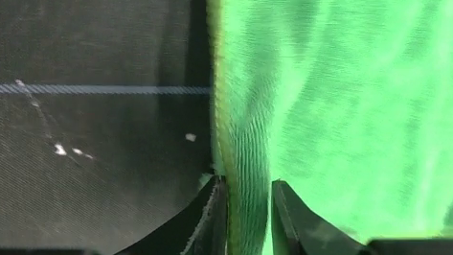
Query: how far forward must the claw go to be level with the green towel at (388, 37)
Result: 73 millimetres
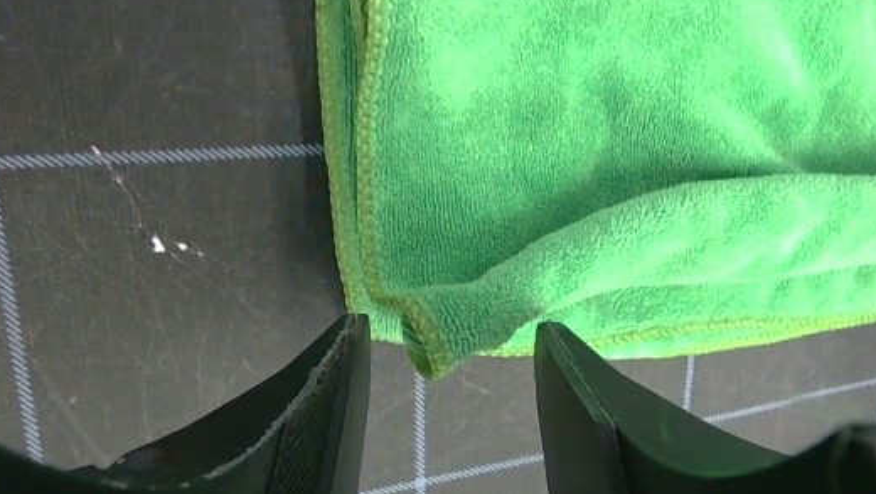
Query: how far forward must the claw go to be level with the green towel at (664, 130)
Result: 69 millimetres
